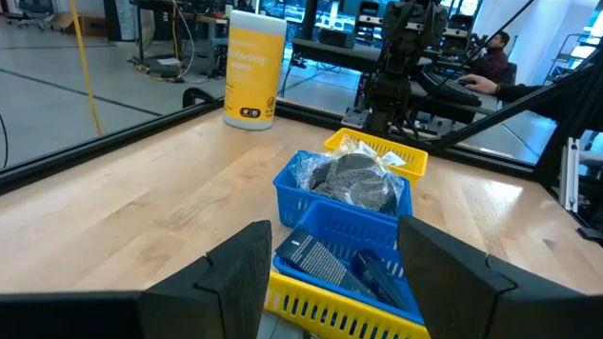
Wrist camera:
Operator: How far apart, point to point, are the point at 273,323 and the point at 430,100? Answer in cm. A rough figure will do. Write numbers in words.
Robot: ninety-seven centimetres
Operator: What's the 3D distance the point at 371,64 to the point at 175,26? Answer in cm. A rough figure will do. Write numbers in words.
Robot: four hundred twenty-eight centimetres
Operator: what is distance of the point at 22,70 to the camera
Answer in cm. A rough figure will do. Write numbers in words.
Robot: three hundred fifty-two centimetres
